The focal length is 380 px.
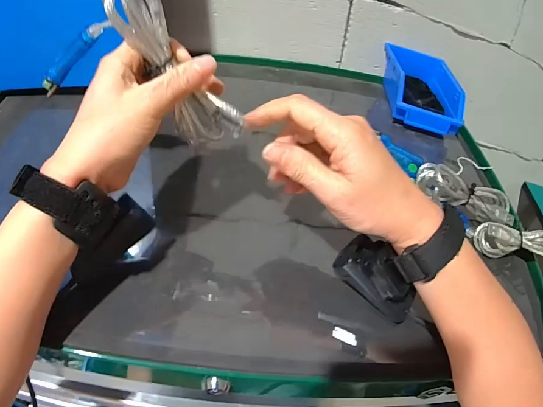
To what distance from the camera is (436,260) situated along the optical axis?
23.0 cm

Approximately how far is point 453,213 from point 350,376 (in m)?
0.136

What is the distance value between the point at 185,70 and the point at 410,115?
1.186 ft

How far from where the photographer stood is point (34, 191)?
0.605ft

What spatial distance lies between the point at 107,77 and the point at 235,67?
1.184ft

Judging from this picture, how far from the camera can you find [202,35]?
54.3 cm

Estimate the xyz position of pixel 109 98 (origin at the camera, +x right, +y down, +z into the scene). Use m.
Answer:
(-0.092, -0.064, 0.199)

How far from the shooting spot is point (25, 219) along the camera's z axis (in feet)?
0.602

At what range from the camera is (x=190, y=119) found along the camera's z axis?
0.826ft

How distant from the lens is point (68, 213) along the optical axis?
0.189m

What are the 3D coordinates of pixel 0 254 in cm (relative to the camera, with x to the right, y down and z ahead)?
(-15.4, 2.8, 17.4)

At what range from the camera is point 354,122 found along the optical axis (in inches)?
9.24

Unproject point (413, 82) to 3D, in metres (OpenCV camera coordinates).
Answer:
(0.229, -0.184, 0.532)

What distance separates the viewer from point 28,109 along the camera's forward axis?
421mm

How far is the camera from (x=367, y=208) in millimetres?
236
